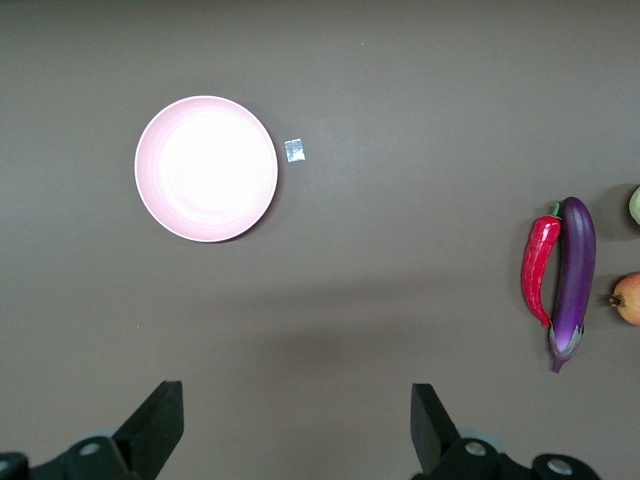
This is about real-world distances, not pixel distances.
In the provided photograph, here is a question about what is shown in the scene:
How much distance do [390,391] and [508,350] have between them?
18.4 cm

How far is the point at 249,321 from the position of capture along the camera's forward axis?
0.573m

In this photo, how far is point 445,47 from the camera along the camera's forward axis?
52.7cm

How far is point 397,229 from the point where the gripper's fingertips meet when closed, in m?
0.416

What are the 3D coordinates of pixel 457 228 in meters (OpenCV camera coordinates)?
(0.192, -0.023, 0.552)

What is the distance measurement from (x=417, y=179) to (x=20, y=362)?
658mm

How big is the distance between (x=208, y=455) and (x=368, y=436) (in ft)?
0.819

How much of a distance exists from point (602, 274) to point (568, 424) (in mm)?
231

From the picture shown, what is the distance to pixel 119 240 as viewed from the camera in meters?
0.566

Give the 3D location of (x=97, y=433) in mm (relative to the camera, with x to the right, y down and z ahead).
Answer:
(-352, 295, 598)

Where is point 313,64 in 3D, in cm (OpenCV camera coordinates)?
(-1.3, -24.9, 53.4)

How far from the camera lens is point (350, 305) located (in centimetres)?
56.7

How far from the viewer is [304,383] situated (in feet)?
1.905

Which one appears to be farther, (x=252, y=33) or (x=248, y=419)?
(x=248, y=419)

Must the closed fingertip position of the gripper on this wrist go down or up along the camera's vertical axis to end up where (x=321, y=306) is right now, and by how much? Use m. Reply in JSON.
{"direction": "down", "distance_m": 0.029}

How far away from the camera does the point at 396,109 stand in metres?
0.538

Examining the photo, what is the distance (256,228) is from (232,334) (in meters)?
0.163

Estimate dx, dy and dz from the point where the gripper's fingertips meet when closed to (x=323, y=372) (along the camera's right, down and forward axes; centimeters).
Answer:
(1.1, 12.9, 41.4)

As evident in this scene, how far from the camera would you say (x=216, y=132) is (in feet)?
1.777

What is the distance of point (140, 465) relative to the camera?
11.5cm

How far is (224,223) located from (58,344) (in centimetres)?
32.3

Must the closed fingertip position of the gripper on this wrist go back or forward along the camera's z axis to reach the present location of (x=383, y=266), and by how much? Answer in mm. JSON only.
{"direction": "forward", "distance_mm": 396}

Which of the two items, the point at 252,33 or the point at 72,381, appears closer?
the point at 252,33

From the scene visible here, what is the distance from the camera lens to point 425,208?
0.550 metres

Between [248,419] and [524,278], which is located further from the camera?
[248,419]
